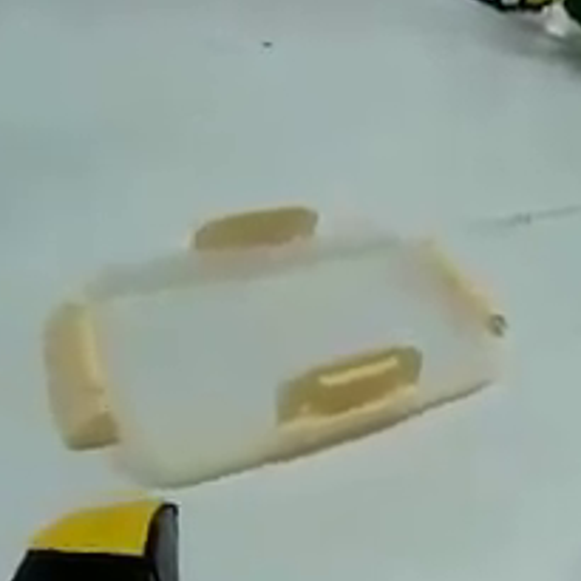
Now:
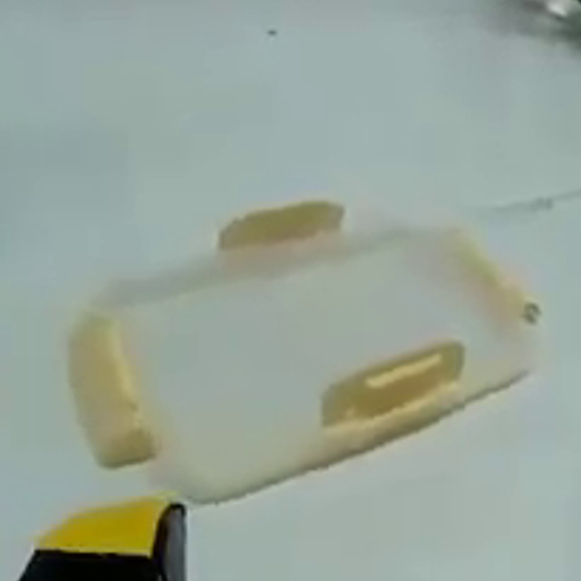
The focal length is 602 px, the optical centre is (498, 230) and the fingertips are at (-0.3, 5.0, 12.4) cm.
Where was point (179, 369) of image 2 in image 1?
[149, 360]
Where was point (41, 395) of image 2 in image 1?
[16, 378]
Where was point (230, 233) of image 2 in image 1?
[206, 234]
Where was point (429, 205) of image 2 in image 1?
[419, 216]
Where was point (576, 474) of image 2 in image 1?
[535, 483]
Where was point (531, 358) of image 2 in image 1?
[494, 368]
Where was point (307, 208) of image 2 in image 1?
[284, 213]
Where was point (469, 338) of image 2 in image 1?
[426, 344]
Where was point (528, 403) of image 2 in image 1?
[491, 411]
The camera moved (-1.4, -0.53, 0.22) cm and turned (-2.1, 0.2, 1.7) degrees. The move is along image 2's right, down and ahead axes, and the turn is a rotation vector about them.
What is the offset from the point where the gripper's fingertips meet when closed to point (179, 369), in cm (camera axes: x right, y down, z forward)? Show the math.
In image 1: (149, 360)
Lens distortion: too large to triangulate
Depth ≈ 20.2 cm
Right of the camera ≈ -12.1 cm
Down from the camera ≈ 5.3 cm
Offset = (right, down, depth) − fingertips = (-12.1, 5.3, 20.2) − (-0.3, 5.0, 12.4) = (-11.8, 0.3, 7.8) cm
Is that point where the fingertips would close? no
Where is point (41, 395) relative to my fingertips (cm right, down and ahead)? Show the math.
In image 1: (16, 378)
Lens distortion: too large to triangulate
Depth ≈ 16.5 cm
Right of the camera ≈ -16.6 cm
Down from the camera ≈ 6.0 cm
Offset = (right, down, depth) − fingertips = (-16.6, 6.0, 16.5) − (-0.3, 5.0, 12.4) = (-16.3, 1.0, 4.1) cm
Is that point where the fingertips would close? no
